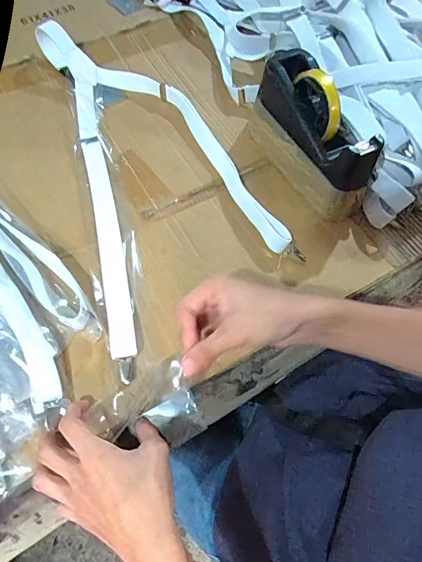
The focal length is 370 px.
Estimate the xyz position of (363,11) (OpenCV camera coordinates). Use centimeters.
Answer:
(23.9, -42.2, 57.5)

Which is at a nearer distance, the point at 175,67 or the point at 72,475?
the point at 72,475

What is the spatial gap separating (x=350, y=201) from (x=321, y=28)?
0.31 m

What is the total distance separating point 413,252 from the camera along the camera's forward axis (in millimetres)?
476

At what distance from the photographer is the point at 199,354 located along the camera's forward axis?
0.31 metres

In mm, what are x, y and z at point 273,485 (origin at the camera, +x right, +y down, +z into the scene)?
(65, 214, 384)

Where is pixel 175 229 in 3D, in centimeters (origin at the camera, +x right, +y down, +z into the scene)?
(-4.6, -6.6, 47.0)

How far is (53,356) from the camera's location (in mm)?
371

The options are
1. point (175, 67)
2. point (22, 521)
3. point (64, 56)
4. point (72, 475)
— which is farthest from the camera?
point (175, 67)

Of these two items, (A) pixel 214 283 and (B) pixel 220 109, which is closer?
(A) pixel 214 283

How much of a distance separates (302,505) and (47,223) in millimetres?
421

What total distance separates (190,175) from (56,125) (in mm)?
219

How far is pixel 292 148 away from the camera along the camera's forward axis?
476 mm

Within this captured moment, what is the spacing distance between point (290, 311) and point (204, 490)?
0.28m

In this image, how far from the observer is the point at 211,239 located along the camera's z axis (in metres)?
0.47

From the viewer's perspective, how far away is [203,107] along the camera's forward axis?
1.851 feet

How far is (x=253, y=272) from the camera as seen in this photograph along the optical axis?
0.45 m

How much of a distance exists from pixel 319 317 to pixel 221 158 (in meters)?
0.28

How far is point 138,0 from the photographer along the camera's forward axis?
0.67 metres

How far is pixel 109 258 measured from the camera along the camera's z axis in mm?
440

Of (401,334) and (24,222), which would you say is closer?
(401,334)

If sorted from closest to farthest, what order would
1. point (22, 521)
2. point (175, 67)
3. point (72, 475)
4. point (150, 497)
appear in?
point (150, 497) < point (72, 475) < point (22, 521) < point (175, 67)
